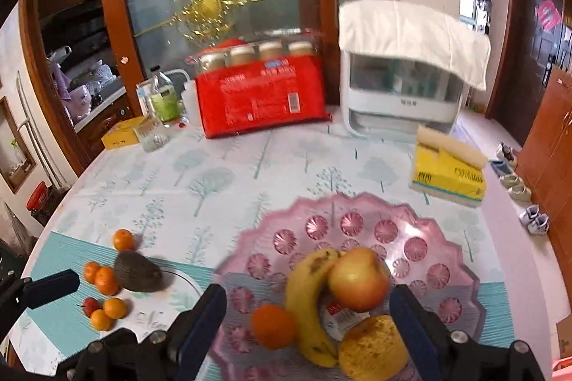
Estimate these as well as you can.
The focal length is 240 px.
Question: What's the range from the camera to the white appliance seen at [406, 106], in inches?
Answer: about 15.9 in

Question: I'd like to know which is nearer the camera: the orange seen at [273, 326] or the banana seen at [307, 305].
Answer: the orange

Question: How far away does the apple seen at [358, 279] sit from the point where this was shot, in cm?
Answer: about 22.7 cm

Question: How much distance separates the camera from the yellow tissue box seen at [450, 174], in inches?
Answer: about 13.5 in

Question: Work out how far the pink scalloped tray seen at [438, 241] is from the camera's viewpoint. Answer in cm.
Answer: about 25.2 cm

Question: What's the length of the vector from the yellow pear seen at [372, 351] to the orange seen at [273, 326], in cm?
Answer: about 9.1 cm

